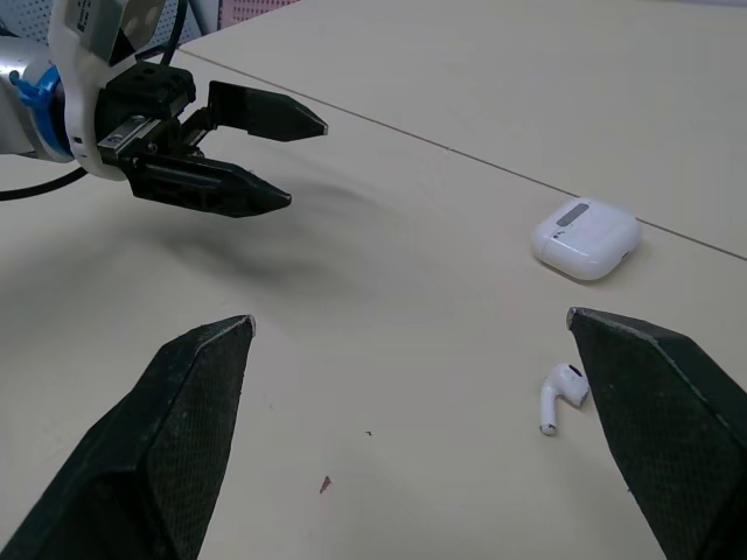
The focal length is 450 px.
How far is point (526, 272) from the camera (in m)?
0.245
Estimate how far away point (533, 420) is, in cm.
18.2
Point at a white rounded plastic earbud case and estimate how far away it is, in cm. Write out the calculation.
Pixel: (585, 239)
Endpoints: (546, 219), (624, 256)
Apparent size = sqrt((624 - 546)**2 + (256 - 219)**2) = 86 px
Physical size ~ 4.3 cm
Distance = focal length * physical size / apparent size = 450 * 4.3 / 86 = 22.5 cm
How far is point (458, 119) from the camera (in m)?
0.377
